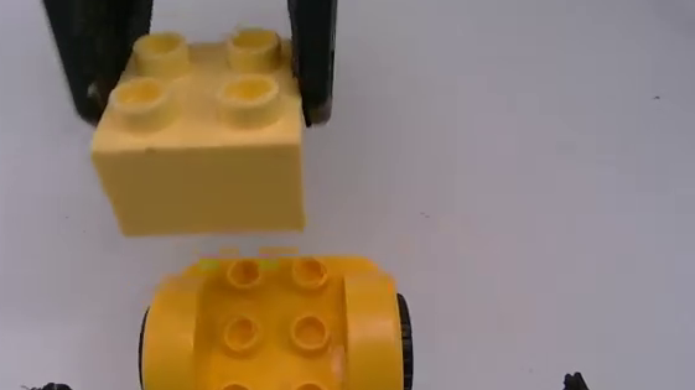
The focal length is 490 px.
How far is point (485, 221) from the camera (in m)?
0.159
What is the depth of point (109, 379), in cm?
13.2
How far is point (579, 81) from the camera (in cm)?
20.1
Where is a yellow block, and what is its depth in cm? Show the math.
Pixel: (197, 138)
Edges: (95, 135), (302, 129)
Apparent span = √((302 - 95)² + (135 - 129)²) = 207 px
Physical span ≈ 3.1 cm
Depth = focal length × physical span / apparent span = 490 × 3.1 / 207 = 7.3 cm
